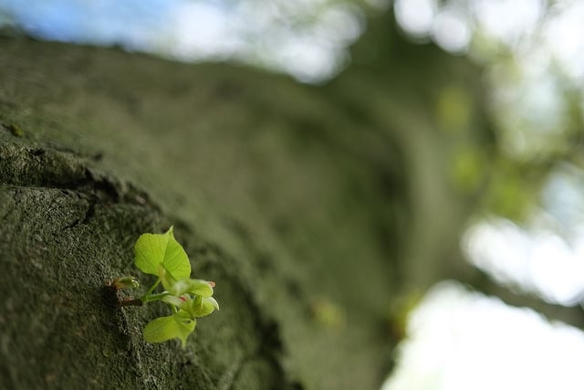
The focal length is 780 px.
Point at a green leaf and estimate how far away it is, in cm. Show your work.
Position in the image: (161, 255)
Edge pixels: (135, 244), (190, 268)
Size in pixels = √((190 - 135)² + (268 - 244)²) = 60 px
True size ≈ 3.1 cm
Depth = focal length · true size / size in pixels = 780 · 3.1 / 60 = 40.3 cm
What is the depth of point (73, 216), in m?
0.430
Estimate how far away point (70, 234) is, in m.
0.417
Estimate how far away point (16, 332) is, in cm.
35.3
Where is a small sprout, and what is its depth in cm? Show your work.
Position in the image: (173, 287)
Edge pixels: (148, 233), (185, 345)
Size in pixels = √((185 - 148)² + (345 - 233)²) = 118 px
True size ≈ 6.1 cm
Depth = focal length · true size / size in pixels = 780 · 6.1 / 118 = 40.3 cm
